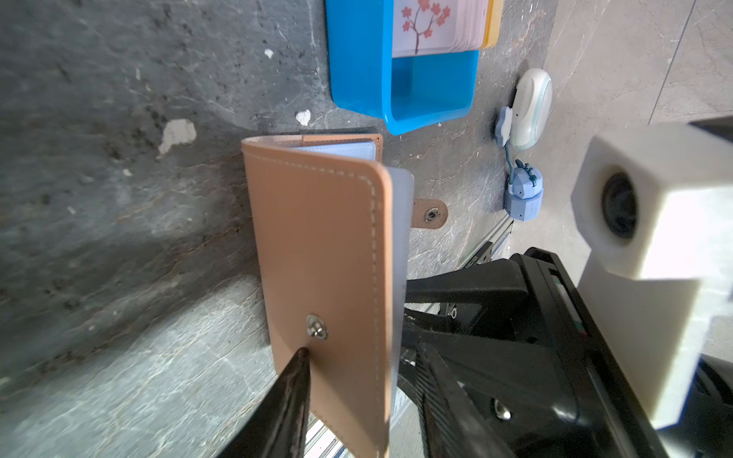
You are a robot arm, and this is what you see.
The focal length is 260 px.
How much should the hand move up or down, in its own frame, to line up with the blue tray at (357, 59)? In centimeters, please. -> Up: 9 cm
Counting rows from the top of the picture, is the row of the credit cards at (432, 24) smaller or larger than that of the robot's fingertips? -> Smaller
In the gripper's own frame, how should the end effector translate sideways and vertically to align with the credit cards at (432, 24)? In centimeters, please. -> Right: 3 cm; up: 11 cm
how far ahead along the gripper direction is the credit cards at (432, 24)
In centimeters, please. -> 6 cm
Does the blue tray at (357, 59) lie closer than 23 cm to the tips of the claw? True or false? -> True
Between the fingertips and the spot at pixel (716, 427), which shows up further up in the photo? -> The fingertips
